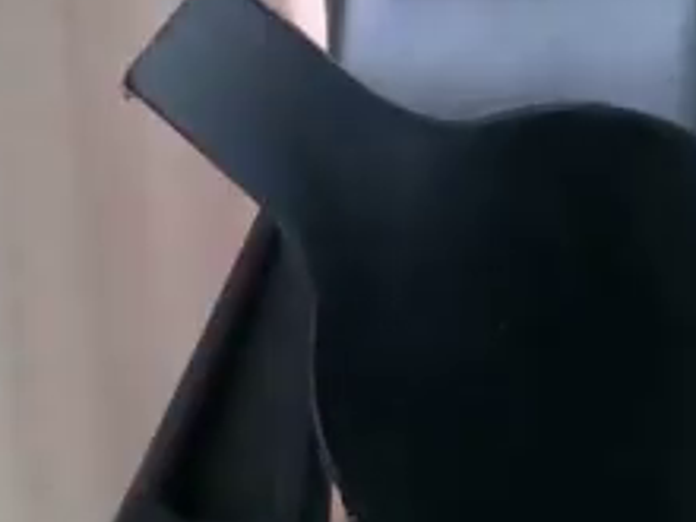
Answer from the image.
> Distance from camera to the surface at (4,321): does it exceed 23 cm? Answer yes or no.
Yes
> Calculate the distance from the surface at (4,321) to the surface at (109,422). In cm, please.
7 cm
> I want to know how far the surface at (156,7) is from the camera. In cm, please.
46 cm
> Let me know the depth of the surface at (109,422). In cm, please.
46 cm
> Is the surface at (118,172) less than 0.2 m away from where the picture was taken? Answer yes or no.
No
